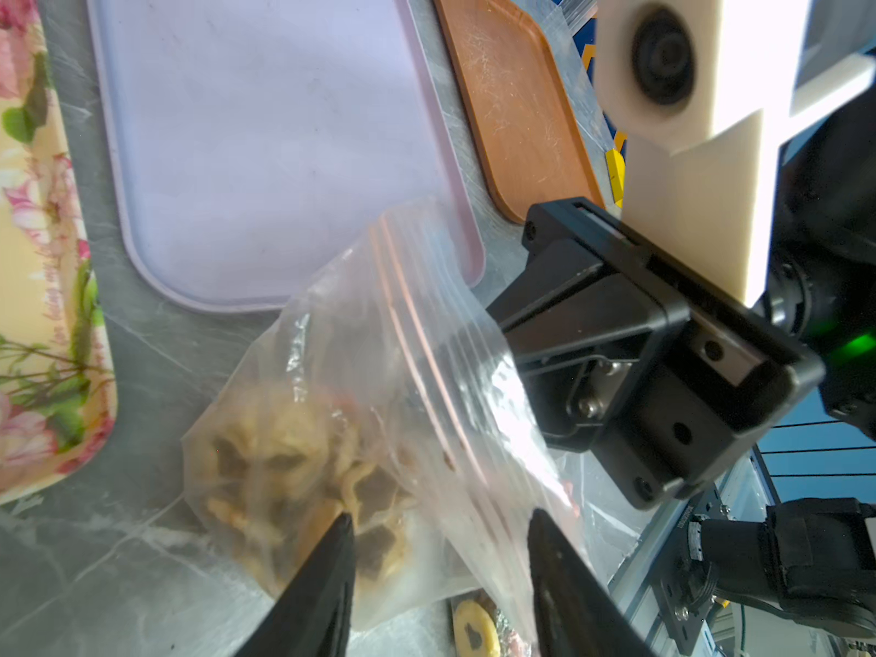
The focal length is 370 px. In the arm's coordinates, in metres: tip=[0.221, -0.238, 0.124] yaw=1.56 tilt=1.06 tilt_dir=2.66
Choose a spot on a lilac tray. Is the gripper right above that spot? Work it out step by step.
Lilac tray: pixel (272, 143)
Spot straight below the gripper: (297, 517)
Gap right in the picture ≈ -0.047 m
Gap up in the picture ≈ 0.187 m
Picture right, in the arm's axes = (cos(yaw), sin(yaw)) = (cos(1.56), sin(1.56)) = (0.011, 1.000)
Picture up, in the arm's axes = (-sin(yaw), cos(yaw)) = (-1.000, 0.011)
Move = gap right × picture right + gap up × picture up = -0.047 × (0.011, 1.000) + 0.187 × (-1.000, 0.011) = (-0.188, -0.045) m
Goal = tip + move = (0.221, -0.238) + (-0.188, -0.045) = (0.033, -0.283) m
Length of the move = √((-0.188)² + (-0.045)²) = 0.193 m
Lined up (within 0.02 m)? 0.193 ≥ 0.02, so no
